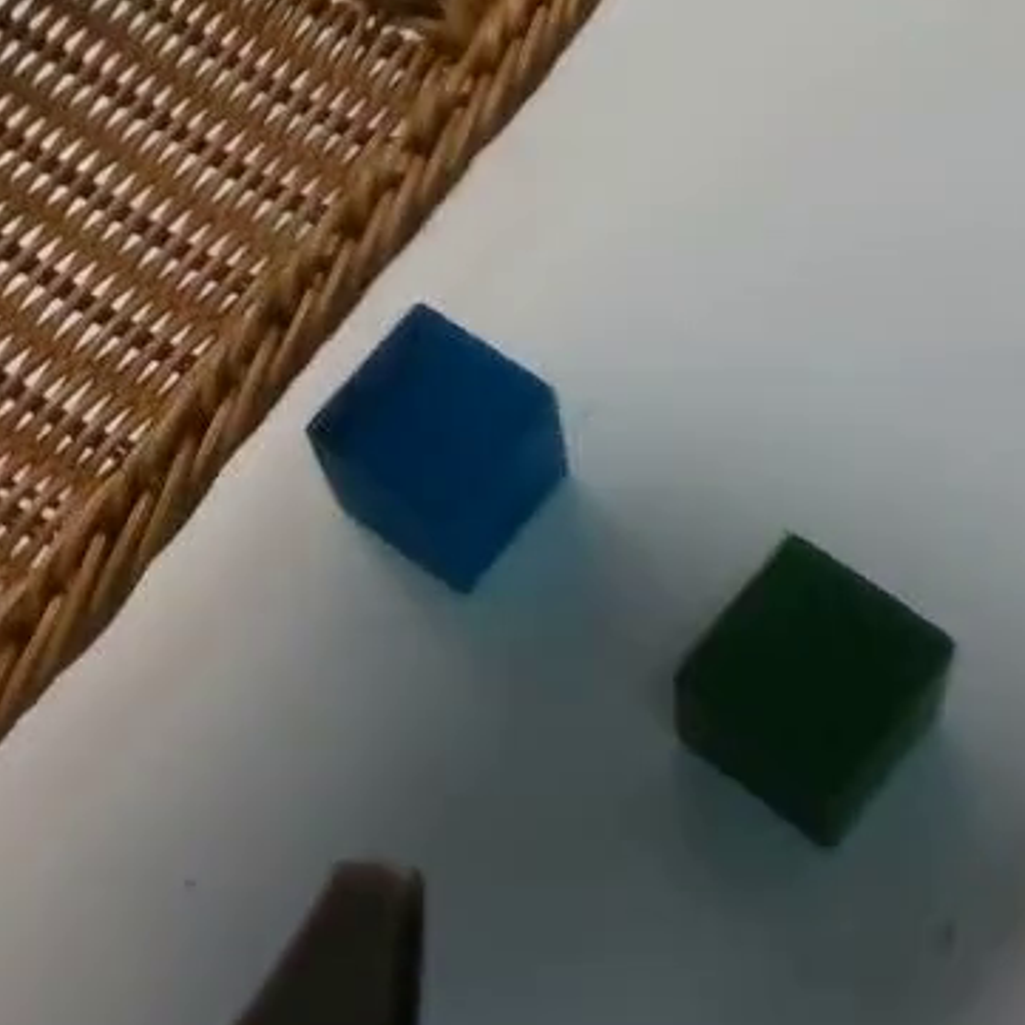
The estimated width of the whole blue cube is 6.7 cm.
The whole blue cube is at a depth of 45.7 cm.
